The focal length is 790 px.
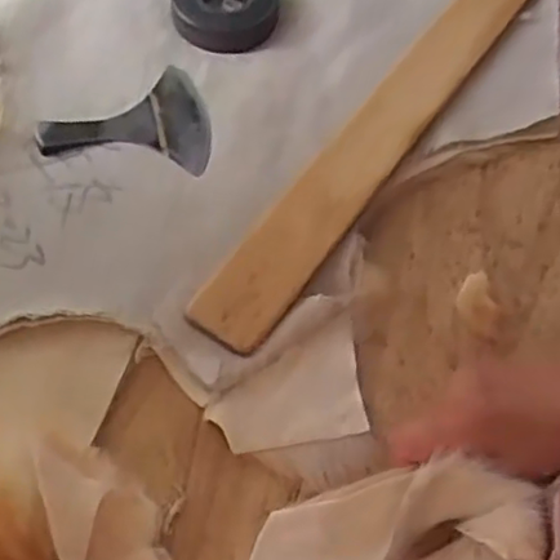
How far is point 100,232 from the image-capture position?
546 millimetres

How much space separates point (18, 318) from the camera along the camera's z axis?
1.599ft

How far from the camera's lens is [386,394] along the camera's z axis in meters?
0.526

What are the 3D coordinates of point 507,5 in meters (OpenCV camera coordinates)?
(0.191, -0.231, 0.702)

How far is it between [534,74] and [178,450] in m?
0.419

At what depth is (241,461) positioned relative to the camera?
48.1 cm

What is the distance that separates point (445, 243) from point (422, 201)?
37 millimetres

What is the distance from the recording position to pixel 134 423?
1.580 feet

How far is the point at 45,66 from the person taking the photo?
0.607 meters

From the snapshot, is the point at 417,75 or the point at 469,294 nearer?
the point at 469,294

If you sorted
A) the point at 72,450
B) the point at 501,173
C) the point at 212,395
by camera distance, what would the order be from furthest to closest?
the point at 501,173
the point at 212,395
the point at 72,450

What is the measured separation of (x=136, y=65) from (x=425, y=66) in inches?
9.09

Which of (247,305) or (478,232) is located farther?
(478,232)

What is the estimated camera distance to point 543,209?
2.011 feet

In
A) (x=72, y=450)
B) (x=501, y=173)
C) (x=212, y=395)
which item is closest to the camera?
(x=72, y=450)

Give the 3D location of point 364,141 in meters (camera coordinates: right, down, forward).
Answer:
(0.062, -0.104, 0.608)

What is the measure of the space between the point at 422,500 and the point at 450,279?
7.49 inches

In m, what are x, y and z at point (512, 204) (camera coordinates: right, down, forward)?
(0.172, -0.056, 0.612)

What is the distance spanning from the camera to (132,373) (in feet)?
1.628

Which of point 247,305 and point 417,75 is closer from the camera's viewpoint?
point 247,305

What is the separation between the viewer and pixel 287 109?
0.636 meters

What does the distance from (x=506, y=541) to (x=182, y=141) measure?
358mm

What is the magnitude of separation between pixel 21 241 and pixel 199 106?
0.607ft
